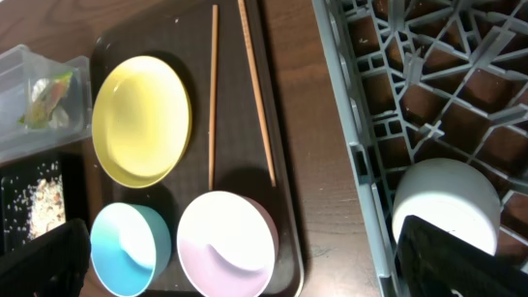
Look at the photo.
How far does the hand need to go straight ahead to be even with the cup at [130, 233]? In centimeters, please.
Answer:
27.5 cm.
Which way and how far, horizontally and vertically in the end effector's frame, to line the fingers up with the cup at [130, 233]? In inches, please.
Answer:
It's 6.2 in to the left and 9.9 in down in the gripper's frame.
